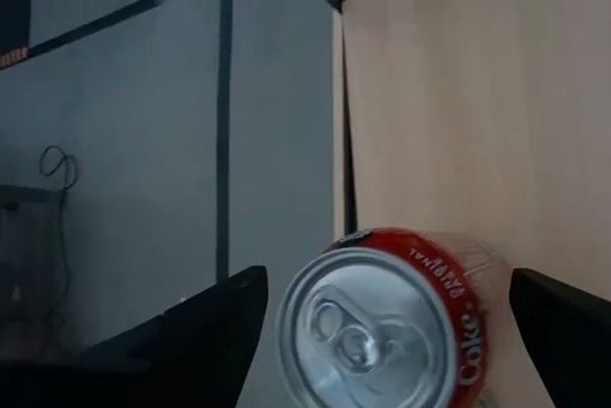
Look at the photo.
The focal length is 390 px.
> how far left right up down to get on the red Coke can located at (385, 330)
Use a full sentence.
The alignment correction needed for the red Coke can located at (385, 330) in the tool frame is 0.003 metres to the left and 0.004 metres down.
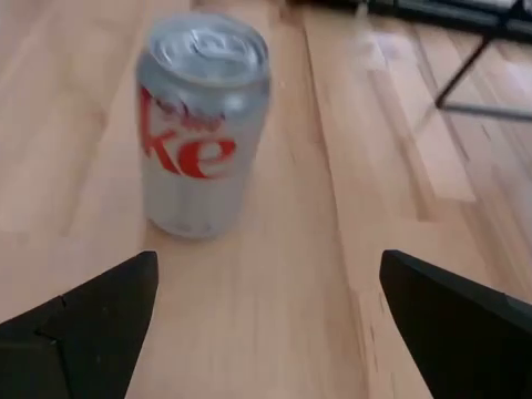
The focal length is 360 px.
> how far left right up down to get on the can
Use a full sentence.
The alignment correction needed for the can in the tool frame is 0.027 metres to the left and 0.033 metres up.
